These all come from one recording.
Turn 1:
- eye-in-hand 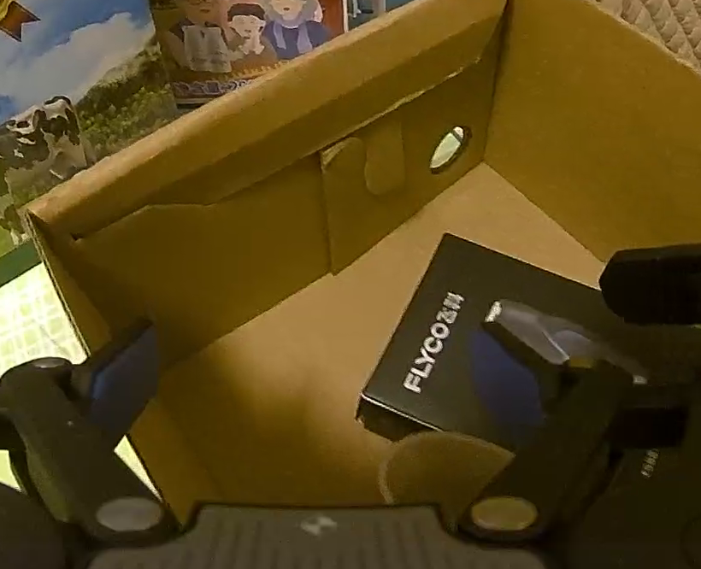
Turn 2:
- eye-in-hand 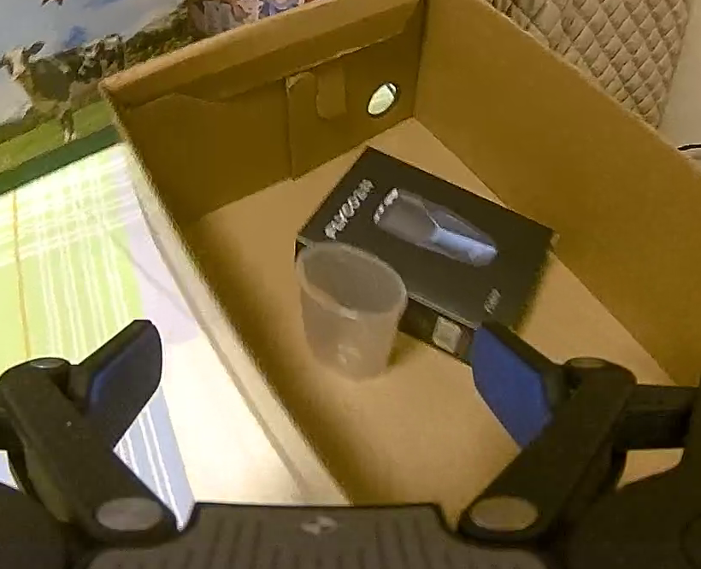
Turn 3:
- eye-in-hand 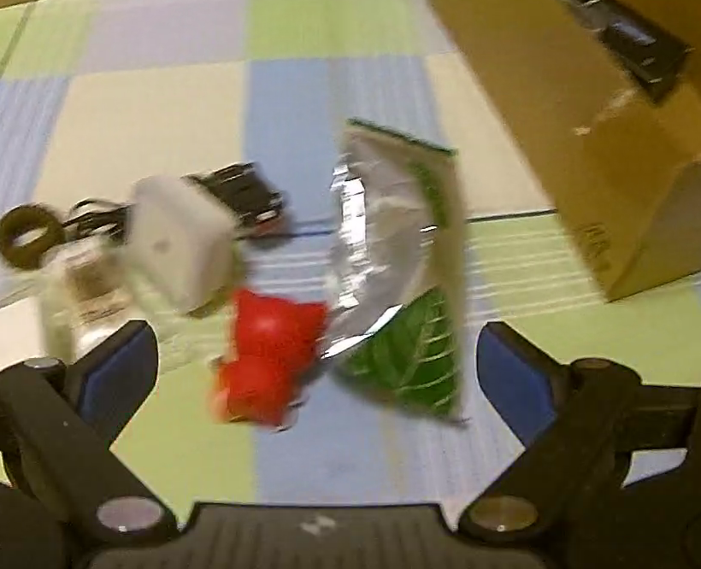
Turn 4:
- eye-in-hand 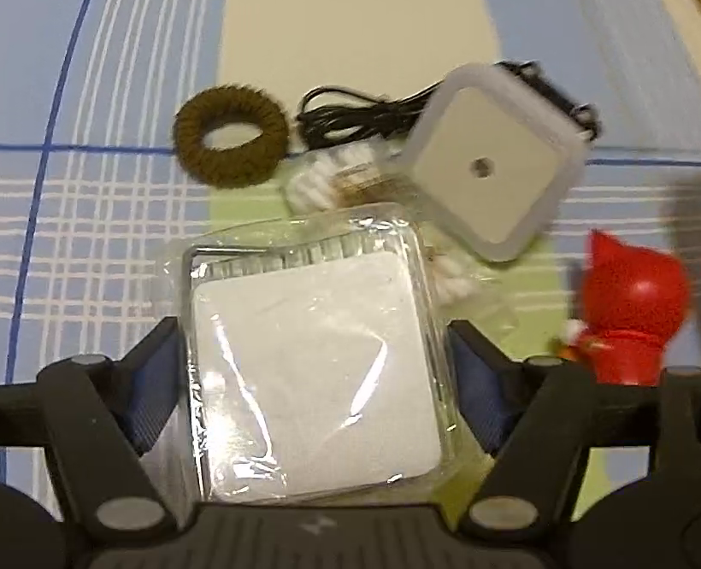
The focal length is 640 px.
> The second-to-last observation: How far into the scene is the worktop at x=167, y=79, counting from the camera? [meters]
About 0.47 m from the camera.
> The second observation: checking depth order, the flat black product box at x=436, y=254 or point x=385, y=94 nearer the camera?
That would be the flat black product box at x=436, y=254.
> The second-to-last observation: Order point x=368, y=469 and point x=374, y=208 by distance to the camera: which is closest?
The closer one is point x=368, y=469.
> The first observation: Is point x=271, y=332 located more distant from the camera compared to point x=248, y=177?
Yep.
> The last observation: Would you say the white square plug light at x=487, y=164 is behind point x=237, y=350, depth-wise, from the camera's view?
Yep.
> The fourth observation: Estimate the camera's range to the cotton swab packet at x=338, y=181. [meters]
About 0.24 m.
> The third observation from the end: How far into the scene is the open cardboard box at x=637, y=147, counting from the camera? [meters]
It's 0.29 m away.
